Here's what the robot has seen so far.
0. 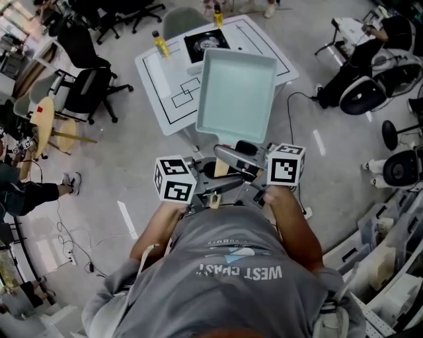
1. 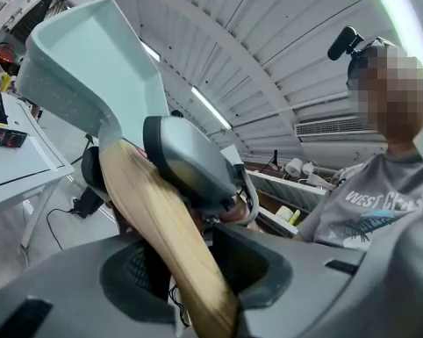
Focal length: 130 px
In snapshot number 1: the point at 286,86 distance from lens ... 1.60 meters
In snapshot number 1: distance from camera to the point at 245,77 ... 1.96 meters
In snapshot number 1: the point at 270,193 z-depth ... 2.33 meters
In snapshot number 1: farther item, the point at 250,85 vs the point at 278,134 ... The point at 278,134
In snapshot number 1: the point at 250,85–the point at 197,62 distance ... 1.27 meters
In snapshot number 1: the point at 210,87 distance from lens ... 2.83 meters
